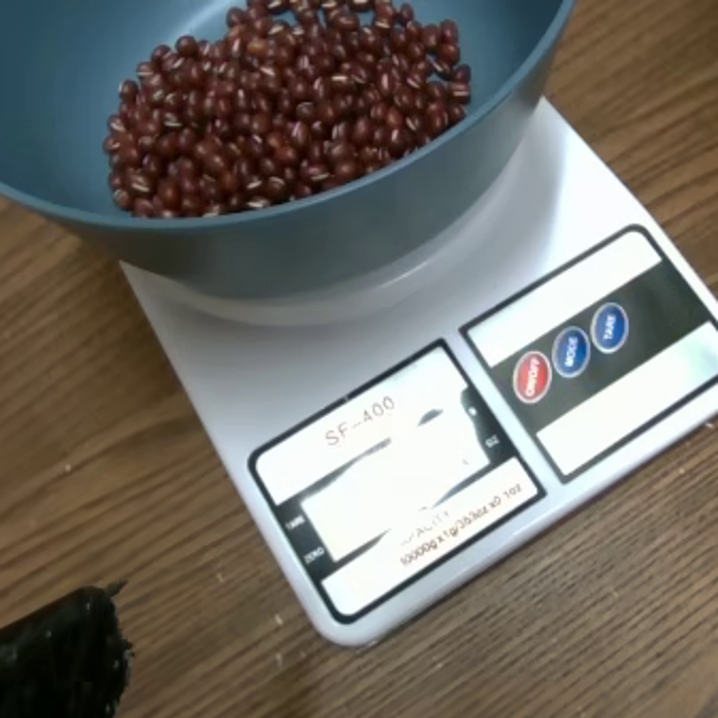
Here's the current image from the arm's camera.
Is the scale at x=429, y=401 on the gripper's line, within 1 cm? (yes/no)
no
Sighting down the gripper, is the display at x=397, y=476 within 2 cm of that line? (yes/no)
no
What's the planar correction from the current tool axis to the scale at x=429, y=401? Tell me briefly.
Shift 0.9 cm left and 2.2 cm down.
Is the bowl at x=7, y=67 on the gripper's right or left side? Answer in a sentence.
The side of the gripper that the bowl is on is the left.
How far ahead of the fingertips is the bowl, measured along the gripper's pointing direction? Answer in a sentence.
Projected onto the approach axis, the distance from the fingertips to the bowl comes to 13.7 cm.
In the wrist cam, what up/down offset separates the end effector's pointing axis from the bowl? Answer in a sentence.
In the tool frame, the up-or-down offset from the tool line to the bowl is 6.8 cm up.
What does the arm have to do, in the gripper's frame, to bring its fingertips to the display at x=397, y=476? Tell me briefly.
It's 1.8 cm left, 3.8 cm down and 9.6 cm forward.
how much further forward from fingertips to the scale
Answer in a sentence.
Along where the gripper points, the separation between its tips and the scale is 11.1 cm.
